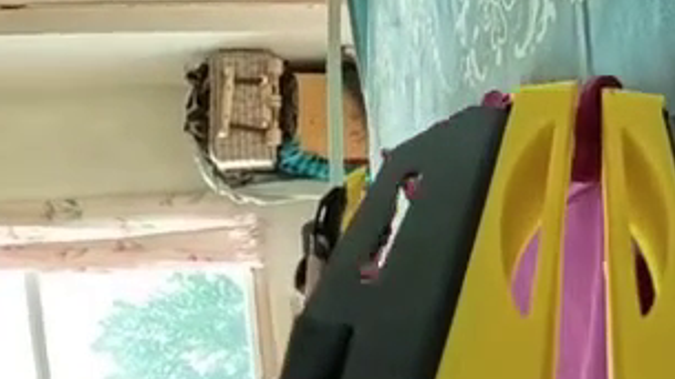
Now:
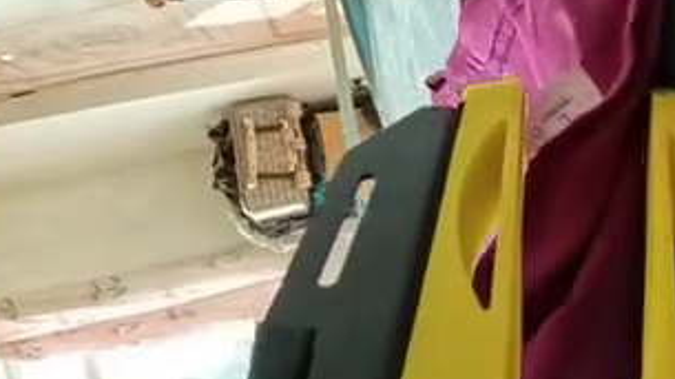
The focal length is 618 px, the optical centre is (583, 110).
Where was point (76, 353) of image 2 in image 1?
[21, 269]
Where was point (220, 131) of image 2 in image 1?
[198, 75]
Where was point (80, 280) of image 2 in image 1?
[37, 197]
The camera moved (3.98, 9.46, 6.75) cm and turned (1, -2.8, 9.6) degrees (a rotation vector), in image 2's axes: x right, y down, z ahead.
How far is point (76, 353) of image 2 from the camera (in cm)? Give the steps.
Match in image 1: (21, 269)
Lens distortion: too large to triangulate
Depth ≈ 360.0 cm
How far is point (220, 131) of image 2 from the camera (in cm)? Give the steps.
Match in image 1: (198, 75)
Lens distortion: too large to triangulate
Depth ≈ 347.6 cm
